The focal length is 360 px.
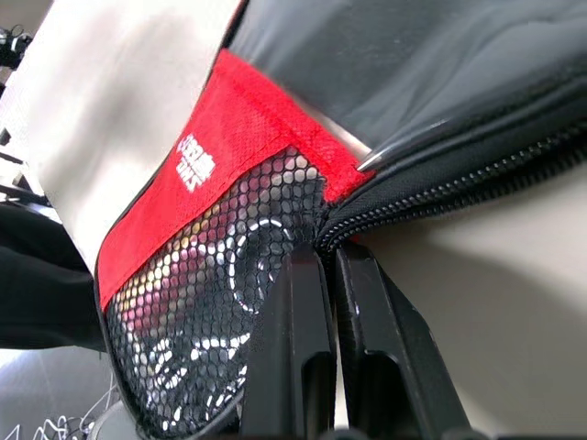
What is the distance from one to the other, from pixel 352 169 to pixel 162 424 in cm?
10.0

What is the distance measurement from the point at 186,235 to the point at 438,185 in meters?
0.088

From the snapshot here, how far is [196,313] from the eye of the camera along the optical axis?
122 mm

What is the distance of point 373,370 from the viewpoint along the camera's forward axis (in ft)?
0.202

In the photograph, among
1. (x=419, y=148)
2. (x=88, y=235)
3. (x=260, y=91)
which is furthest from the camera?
(x=88, y=235)

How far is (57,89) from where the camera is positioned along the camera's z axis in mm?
376

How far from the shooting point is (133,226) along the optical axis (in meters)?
0.158

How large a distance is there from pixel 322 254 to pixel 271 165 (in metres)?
0.038

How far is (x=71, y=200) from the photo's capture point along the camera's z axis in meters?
0.279

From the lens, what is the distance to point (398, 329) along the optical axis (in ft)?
0.210

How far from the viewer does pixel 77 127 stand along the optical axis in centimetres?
31.6

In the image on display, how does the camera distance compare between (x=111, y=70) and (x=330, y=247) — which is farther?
(x=111, y=70)

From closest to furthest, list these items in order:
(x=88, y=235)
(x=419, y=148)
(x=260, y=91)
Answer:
(x=419, y=148), (x=260, y=91), (x=88, y=235)

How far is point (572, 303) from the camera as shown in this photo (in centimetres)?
7.5

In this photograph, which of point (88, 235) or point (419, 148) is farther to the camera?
point (88, 235)

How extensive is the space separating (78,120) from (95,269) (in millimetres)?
203

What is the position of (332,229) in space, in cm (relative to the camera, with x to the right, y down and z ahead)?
(1.0, 0.2, 8.4)

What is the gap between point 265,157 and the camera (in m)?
0.112

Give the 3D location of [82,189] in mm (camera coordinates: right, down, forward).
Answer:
(-158, -23, 275)

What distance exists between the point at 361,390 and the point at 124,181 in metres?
0.224

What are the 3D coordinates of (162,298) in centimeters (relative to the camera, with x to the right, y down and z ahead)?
(-4.6, 2.9, 13.2)

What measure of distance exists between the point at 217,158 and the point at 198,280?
43 millimetres
